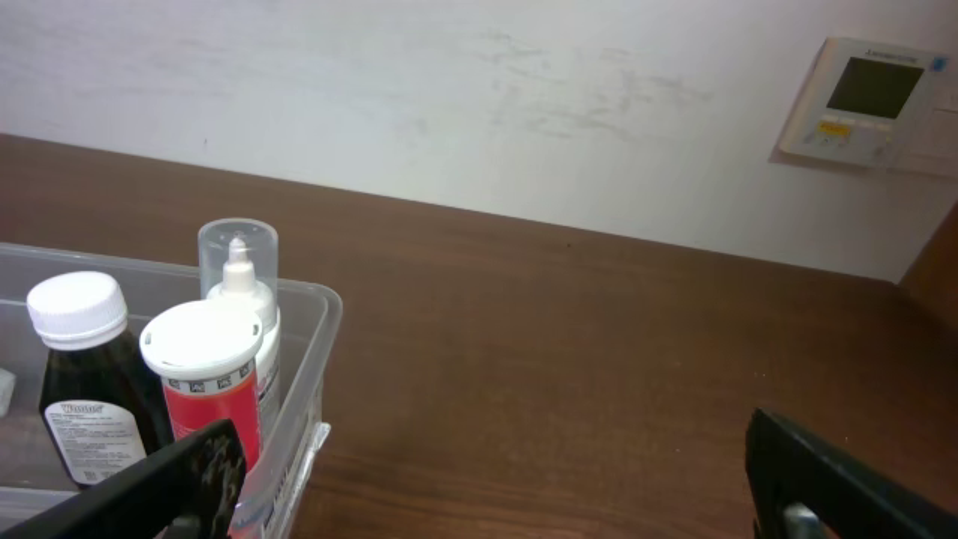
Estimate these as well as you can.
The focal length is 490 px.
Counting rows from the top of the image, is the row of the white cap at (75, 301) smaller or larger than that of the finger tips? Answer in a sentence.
The row number is smaller for the white cap at (75, 301).

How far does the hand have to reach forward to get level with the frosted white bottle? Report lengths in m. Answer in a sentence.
In the pointing direction, the distance still to close between the jaws and the frosted white bottle is 0.106 meters.

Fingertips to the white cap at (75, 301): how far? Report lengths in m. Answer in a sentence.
The white cap at (75, 301) is located 0.184 meters from the end effector's fingertips.

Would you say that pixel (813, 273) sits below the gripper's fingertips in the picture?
No.

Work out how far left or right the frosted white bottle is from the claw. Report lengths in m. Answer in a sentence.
The lateral shift required before the jaws line up with the frosted white bottle is 0.097 meters to the left.

